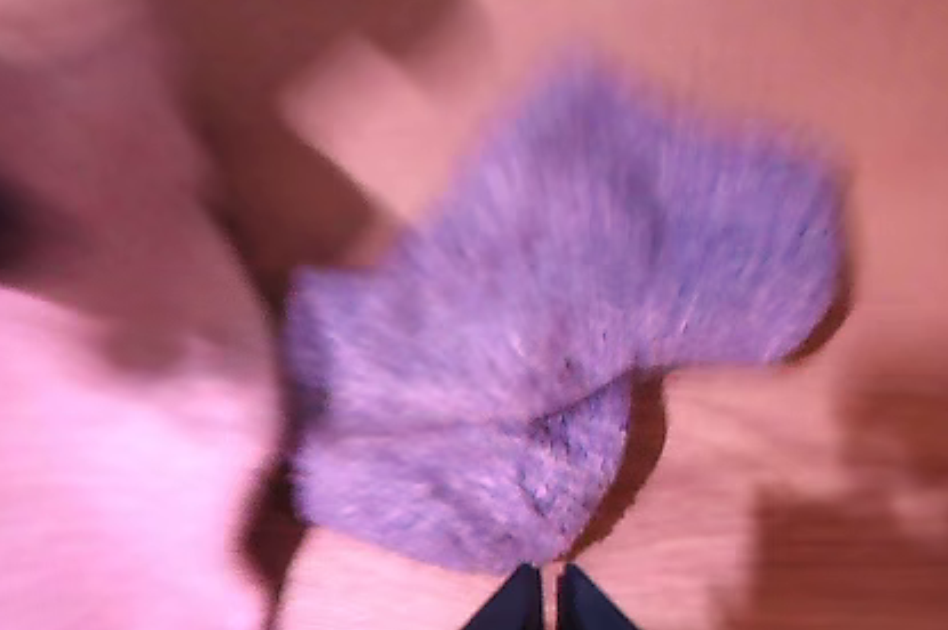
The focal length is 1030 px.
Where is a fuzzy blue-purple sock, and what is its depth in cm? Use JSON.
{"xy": [563, 352], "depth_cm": 23.5}
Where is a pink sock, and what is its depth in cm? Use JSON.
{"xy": [39, 537], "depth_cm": 26.4}
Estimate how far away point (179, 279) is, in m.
0.27
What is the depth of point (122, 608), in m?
0.27
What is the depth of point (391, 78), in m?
0.31
